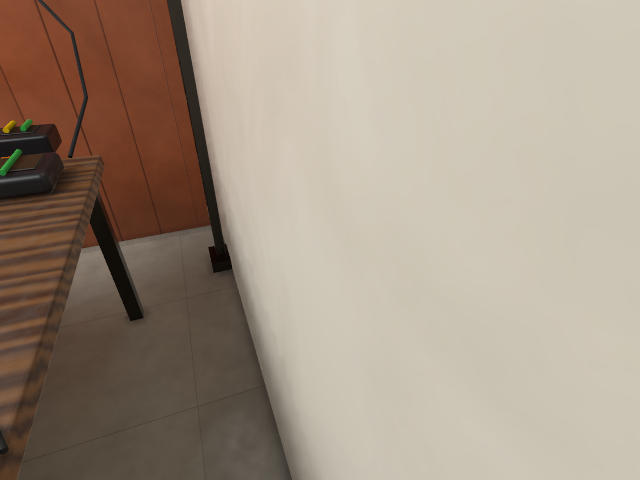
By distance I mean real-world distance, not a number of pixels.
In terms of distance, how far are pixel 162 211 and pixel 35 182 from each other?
3.825ft

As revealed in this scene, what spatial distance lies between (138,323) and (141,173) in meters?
0.853

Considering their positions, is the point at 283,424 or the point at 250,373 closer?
the point at 283,424

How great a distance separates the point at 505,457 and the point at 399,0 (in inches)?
8.16

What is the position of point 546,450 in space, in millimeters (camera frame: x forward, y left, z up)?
(136, -84, -78)

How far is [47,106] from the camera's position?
67.81 inches

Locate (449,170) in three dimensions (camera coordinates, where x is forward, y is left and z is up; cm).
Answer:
(15.6, -5.5, 3.0)

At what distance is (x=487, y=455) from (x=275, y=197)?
1.324ft

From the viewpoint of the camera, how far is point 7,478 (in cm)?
46.7

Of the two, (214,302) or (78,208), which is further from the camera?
(214,302)

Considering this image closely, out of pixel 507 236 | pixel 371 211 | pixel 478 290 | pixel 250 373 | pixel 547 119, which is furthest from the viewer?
pixel 250 373

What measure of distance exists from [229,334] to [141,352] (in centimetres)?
35.9

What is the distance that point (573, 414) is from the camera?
122 millimetres

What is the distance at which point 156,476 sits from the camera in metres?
1.133

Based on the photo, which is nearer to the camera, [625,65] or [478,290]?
[625,65]

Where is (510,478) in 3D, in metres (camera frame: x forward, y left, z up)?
(0.158, -0.082, -0.103)

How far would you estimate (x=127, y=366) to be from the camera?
4.805ft

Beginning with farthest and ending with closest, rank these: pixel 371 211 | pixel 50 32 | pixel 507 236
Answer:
pixel 50 32, pixel 371 211, pixel 507 236

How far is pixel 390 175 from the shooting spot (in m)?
0.203

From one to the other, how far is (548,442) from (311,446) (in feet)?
1.968

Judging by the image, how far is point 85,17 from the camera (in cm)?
160.3

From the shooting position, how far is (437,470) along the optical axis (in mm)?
220

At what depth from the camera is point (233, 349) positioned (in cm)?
153.5
